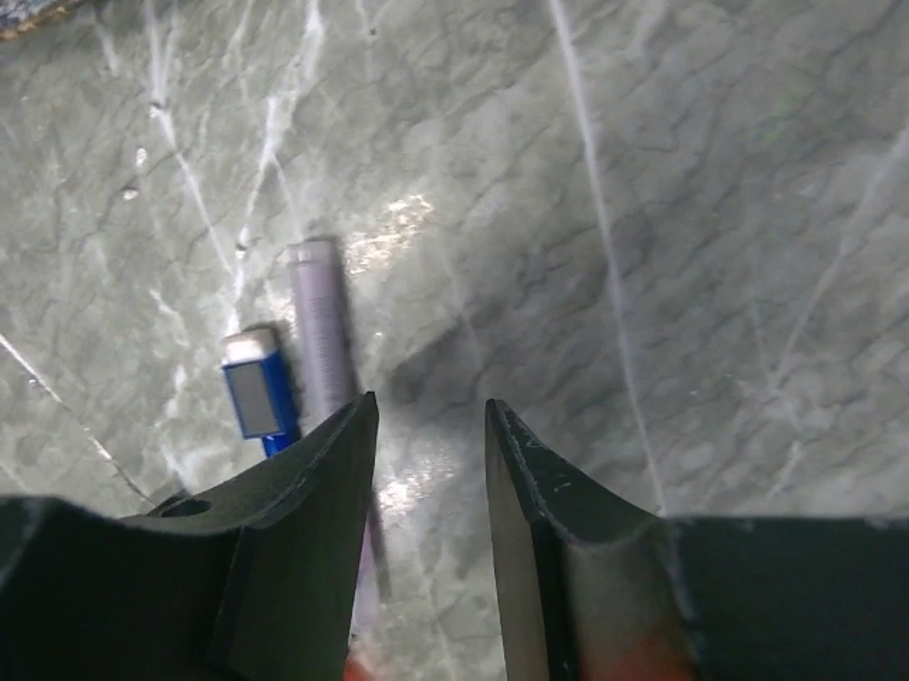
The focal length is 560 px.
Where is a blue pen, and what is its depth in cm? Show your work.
Location: (257, 376)
Edges: (233, 400), (290, 383)
Span in the image = sqrt((290 - 233)^2 + (400 - 383)^2) = 59 px
True span ≈ 1.6 cm
Depth = focal length * true span / span in the image = 560 * 1.6 / 59 = 15.2 cm
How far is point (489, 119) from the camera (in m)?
0.139
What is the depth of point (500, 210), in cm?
14.4
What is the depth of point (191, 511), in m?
0.073
